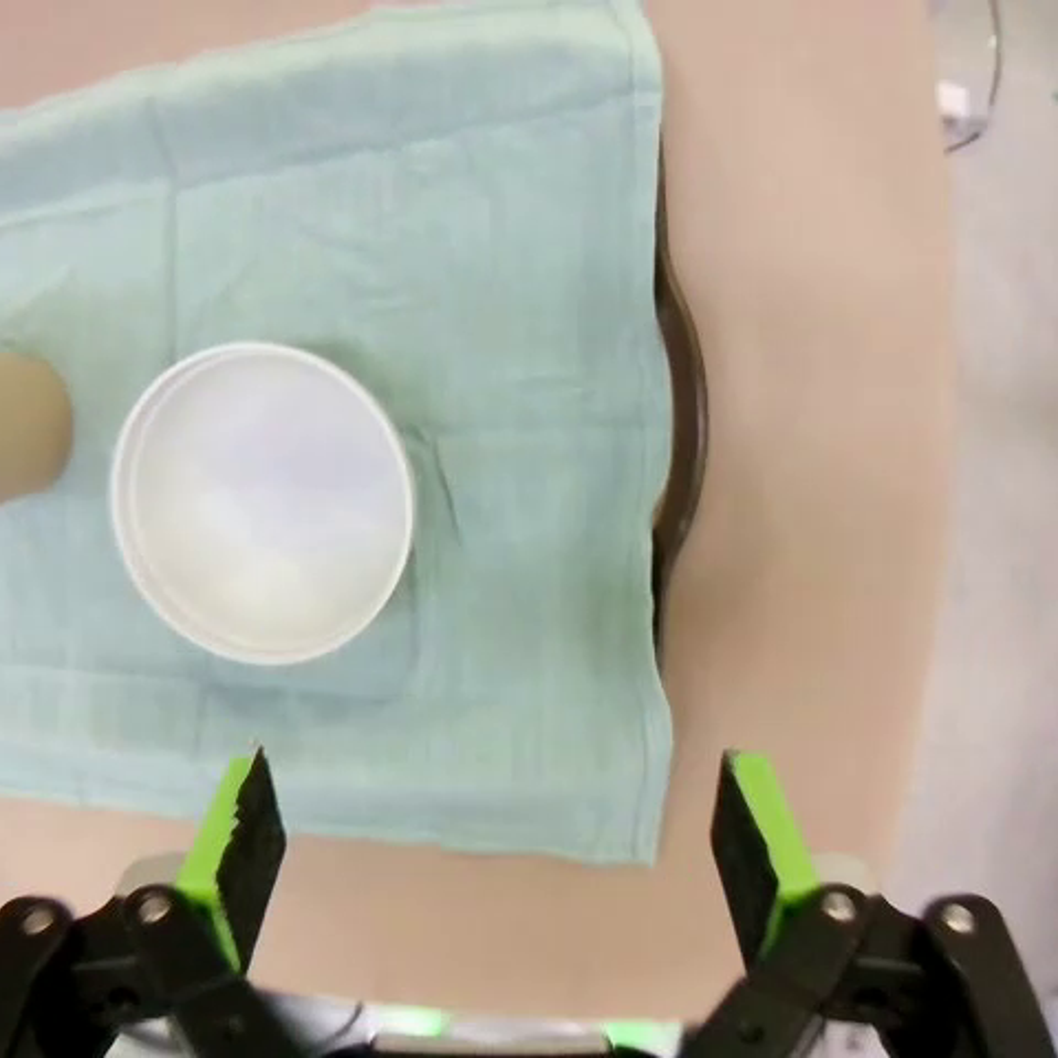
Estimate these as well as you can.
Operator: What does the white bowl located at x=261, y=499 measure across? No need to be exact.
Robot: About 12cm.
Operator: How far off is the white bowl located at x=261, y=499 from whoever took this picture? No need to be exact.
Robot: About 31cm.
